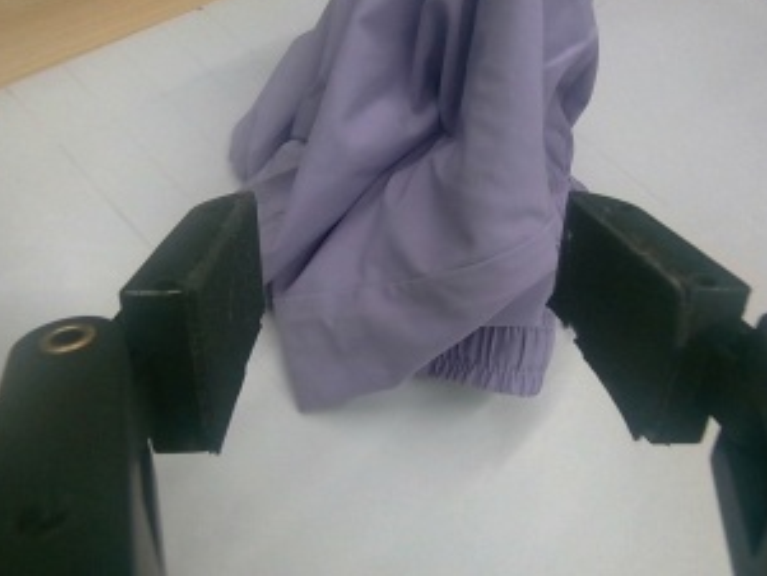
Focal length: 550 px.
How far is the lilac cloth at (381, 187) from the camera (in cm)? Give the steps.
Actual size ~ 14.2 cm
Opposite edges: (248, 187), (569, 187)
Apparent size = 569 - 248 = 321 px
Depth = focal length * actual size / apparent size = 550 * 14.2 / 321 = 24.3 cm
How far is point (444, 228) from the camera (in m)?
0.20
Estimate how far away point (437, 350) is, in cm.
20.3
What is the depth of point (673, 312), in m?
0.08
